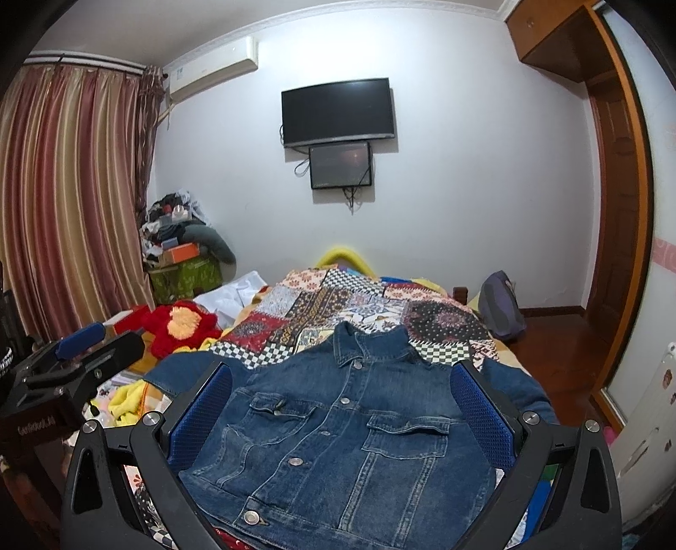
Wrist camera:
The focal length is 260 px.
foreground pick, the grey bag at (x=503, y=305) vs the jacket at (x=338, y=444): The jacket.
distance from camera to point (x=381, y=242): 1.75 meters.
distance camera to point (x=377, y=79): 1.30 meters.
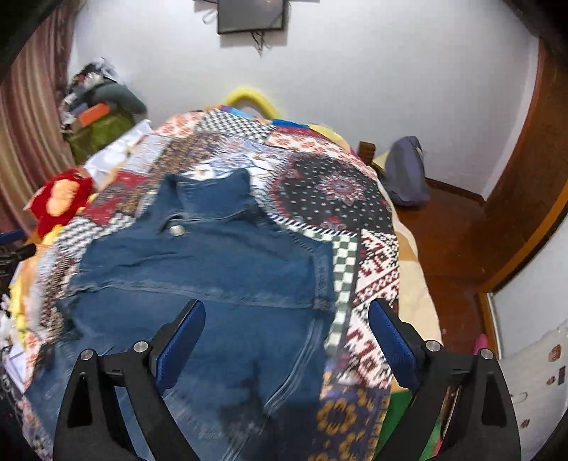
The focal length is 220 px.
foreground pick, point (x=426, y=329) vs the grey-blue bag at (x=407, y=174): Point (x=426, y=329).
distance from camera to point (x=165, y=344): 0.07 meters.
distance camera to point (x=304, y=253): 0.31 meters.
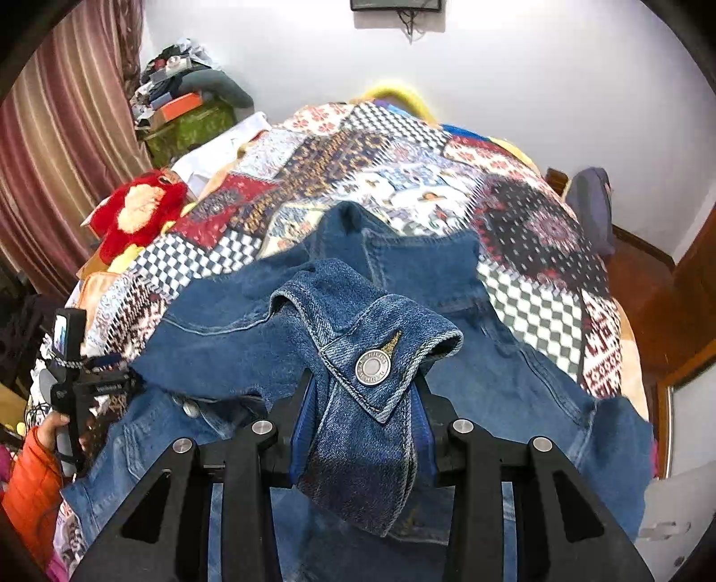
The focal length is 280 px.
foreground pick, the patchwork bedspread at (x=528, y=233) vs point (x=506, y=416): Point (x=506, y=416).
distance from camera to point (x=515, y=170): 0.46 meters.
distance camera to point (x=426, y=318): 0.11 meters.
